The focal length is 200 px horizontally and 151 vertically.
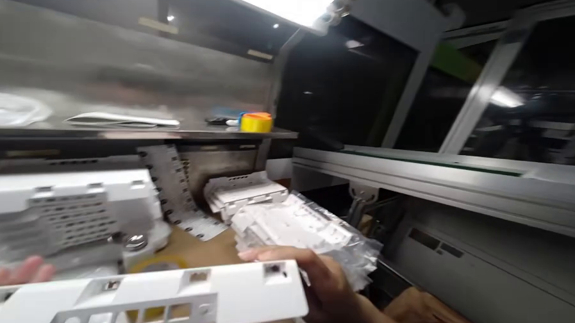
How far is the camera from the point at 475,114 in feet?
2.511

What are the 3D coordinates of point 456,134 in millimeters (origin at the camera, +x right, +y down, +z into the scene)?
(667, -144, 821)

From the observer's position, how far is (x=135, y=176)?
40.8 centimetres

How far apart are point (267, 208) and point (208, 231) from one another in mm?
219

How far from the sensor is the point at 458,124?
0.807 meters

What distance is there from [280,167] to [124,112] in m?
0.694

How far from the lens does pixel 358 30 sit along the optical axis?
3.794ft

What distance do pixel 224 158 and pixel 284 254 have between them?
0.599 m

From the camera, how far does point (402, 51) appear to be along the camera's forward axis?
44.54 inches

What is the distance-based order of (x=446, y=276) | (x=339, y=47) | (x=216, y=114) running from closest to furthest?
(x=216, y=114), (x=446, y=276), (x=339, y=47)

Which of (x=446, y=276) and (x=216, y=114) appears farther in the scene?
(x=446, y=276)

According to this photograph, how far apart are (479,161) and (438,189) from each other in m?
0.438

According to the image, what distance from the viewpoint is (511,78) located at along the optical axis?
2.229ft

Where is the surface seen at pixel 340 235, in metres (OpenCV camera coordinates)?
(0.114, 0.213, 0.463)

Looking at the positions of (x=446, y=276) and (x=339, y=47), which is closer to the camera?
(x=446, y=276)

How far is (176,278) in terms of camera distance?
0.160 m

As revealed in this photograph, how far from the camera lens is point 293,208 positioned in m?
0.562

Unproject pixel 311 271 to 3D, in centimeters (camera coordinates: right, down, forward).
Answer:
(2.1, 13.1, 19.1)

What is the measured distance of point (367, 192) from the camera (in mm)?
695

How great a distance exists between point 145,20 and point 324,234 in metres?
0.761

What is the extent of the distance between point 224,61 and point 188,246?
2.264 feet

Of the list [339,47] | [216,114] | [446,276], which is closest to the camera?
[216,114]
